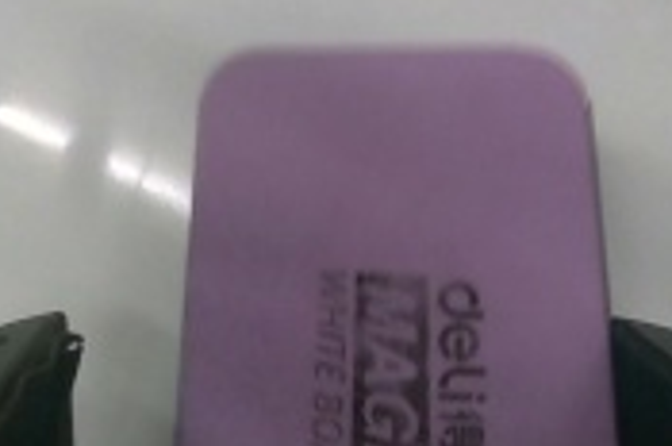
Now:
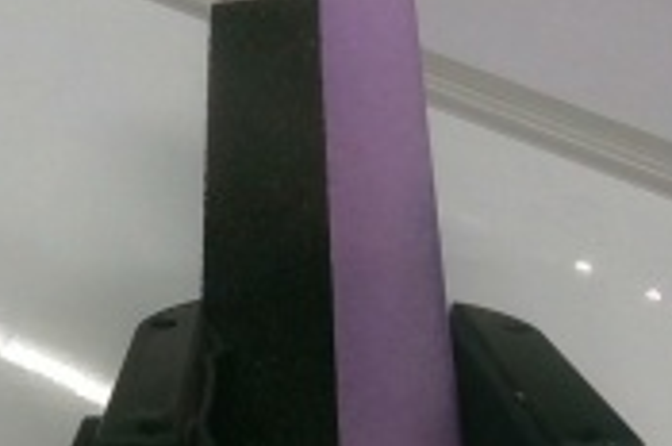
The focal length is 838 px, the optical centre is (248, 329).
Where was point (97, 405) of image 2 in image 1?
hidden
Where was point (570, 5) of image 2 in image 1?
out of view
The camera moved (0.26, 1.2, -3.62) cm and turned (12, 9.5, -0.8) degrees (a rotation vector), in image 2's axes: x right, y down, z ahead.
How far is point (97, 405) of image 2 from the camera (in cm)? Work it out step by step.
Same point in image 1: hidden, so can't triangulate
Estimated depth: about 16.1 cm
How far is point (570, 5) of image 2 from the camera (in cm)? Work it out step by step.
Same point in image 1: out of view, so can't triangulate
Estimated depth: about 25.3 cm
